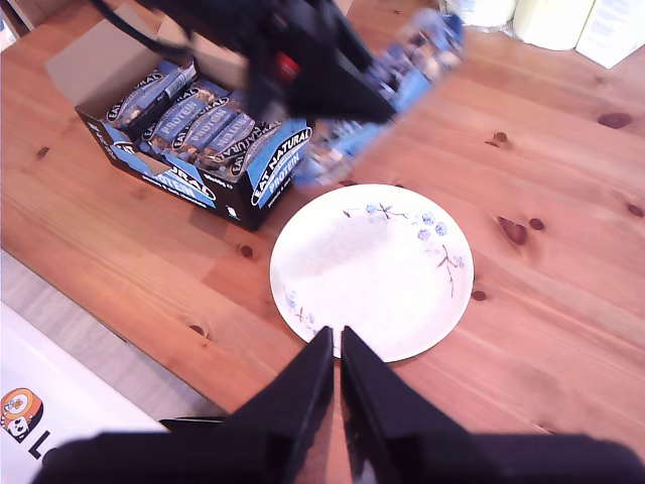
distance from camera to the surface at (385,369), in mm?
Depth: 102 millimeters.
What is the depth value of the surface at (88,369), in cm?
43.4 centimeters or so.
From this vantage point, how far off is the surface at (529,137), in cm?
The surface at (529,137) sits about 55.4 centimeters away.
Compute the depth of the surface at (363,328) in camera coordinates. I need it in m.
Close to 0.432 meters.
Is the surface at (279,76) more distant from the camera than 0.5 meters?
nope
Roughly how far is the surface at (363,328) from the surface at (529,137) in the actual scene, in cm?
32.0 centimeters or so.
